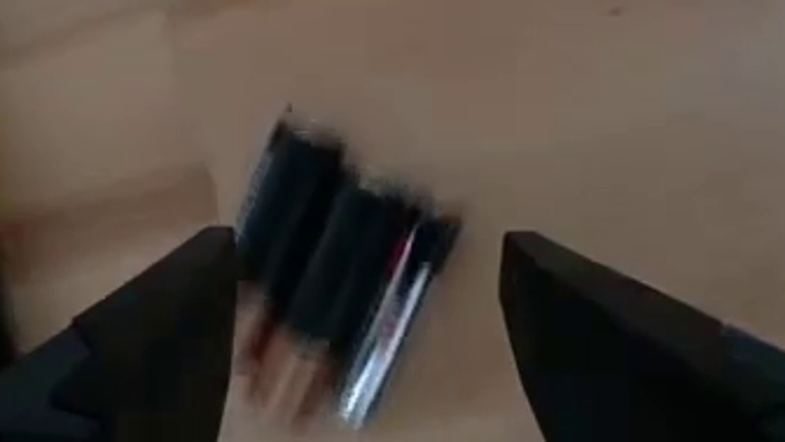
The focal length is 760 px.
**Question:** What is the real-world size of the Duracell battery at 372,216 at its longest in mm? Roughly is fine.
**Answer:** 52 mm.

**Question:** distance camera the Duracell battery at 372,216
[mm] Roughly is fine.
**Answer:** 145 mm.

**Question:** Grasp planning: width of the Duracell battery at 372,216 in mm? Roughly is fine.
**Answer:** 14 mm.

